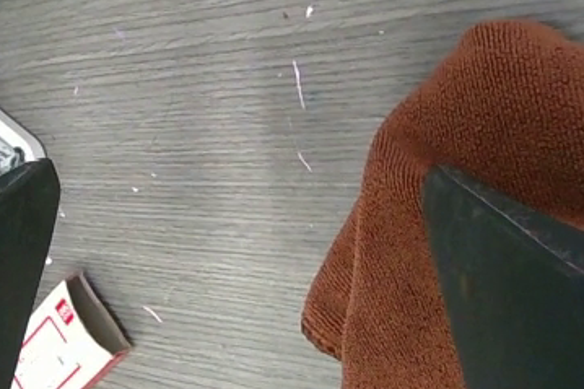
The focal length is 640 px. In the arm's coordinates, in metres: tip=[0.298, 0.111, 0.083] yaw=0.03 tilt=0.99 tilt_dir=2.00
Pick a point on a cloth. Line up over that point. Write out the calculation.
Cloth: pixel (571, 127)
Spot straight below the gripper: (352, 156)
Offset right in the picture ≈ 0.068 m
Offset up in the picture ≈ 0.011 m
Picture right, in the arm's axes = (cos(yaw), sin(yaw)) = (cos(0.03), sin(0.03)) = (1.000, 0.030)
Picture up, in the arm's axes = (-sin(yaw), cos(yaw)) = (-0.030, 1.000)
Move = offset right · picture right + offset up · picture up = 0.068 · (1.000, 0.030) + 0.011 · (-0.030, 1.000) = (0.068, 0.013) m
New position = tip + move = (0.298, 0.111) + (0.068, 0.013) = (0.366, 0.124) m
Distance to move = √(0.068² + 0.013²) = 0.069 m
Lined up before moving (within 0.02 m)? 0.069 ≥ 0.02, so no
